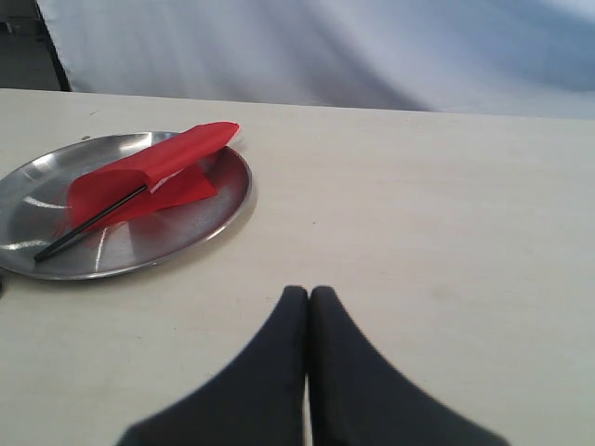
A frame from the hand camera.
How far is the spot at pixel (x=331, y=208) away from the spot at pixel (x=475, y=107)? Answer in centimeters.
about 83.5 centimeters
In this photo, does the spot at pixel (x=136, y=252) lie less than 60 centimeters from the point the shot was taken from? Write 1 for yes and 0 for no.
1
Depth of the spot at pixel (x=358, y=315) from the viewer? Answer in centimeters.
about 35.4 centimeters
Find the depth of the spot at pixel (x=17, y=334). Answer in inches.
about 13.5 inches
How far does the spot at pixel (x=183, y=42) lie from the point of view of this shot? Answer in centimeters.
about 115.6 centimeters
